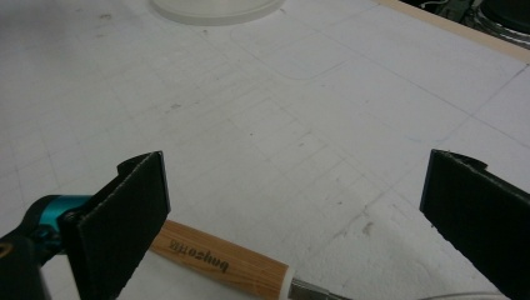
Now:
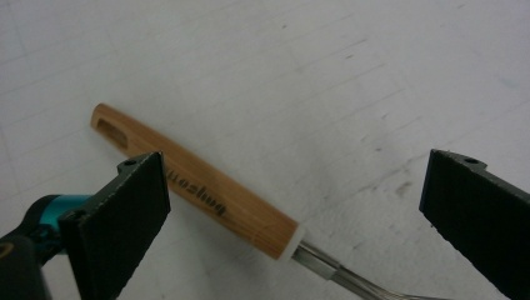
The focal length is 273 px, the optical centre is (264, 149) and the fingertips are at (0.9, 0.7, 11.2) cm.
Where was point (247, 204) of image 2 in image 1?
[245, 257]
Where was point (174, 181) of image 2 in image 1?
[184, 253]
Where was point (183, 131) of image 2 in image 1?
[186, 219]
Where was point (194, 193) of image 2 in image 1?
[201, 258]
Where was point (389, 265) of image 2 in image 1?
[376, 294]
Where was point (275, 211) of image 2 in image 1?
[268, 259]
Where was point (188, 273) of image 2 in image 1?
out of view
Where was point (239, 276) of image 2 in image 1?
out of view
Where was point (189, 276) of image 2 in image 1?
out of view
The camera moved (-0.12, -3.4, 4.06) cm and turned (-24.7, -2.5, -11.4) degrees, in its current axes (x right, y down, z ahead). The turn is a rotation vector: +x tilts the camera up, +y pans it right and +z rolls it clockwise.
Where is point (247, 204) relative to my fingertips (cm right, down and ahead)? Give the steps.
Match in image 1: (245, 257)
Lens distortion: small
Without the rotation = (245, 257) rotated by (24.7, 2.5, 11.4) degrees = (250, 130)
Parallax in y = 130 - 204 = -74 px
Pixels from centre = 130 - 149 = -19 px
Depth = (focal length · move down - pixels from centre · move ahead) / parallax = (273 · (-3.4) - (-19) · 4.06) / (-74) = (-928.2 - (-77.14)) / (-74) = -851.06 / (-74) = 11.5 cm
Right of the camera = (x - centre x) · depth / focal length = (247 - 264) · 11.5 / 273 = -0.7 cm
Down from the camera = (y - centre y) · depth / focal length = (204 - 149) · 11.5 / 273 = 2.3 cm
From the fingertips = (right, down, depth) - fingertips = (-0.7, 2.3, 11.5) - (0.9, 0.7, 11.2) = (-1.6, 1.6, 0.3) cm
Between the fingers? maybe
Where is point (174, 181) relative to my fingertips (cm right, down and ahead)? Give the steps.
Match in image 1: (184, 253)
Lens distortion: small
Without the rotation = (184, 253) rotated by (24.7, 2.5, 11.4) degrees = (194, 116)
Parallax in y = 116 - 181 = -65 px
Pixels from centre = 116 - 149 = -33 px
Depth = (focal length · move down - pixels from centre · move ahead) / parallax = (273 · (-3.4) - (-33) · 4.06) / (-65) = (-928.2 - (-133.98)) / (-65) = -794.22 / (-65) = 12.2 cm
Right of the camera = (x - centre x) · depth / focal length = (174 - 264) · 12.2 / 273 = -4.0 cm
Down from the camera = (y - centre y) · depth / focal length = (181 - 149) · 12.2 / 273 = 1.4 cm
From the fingertips = (right, down, depth) - fingertips = (-4.0, 1.4, 12.2) - (0.9, 0.7, 11.2) = (-4.9, 0.7, 1.0) cm
Between the fingers? maybe
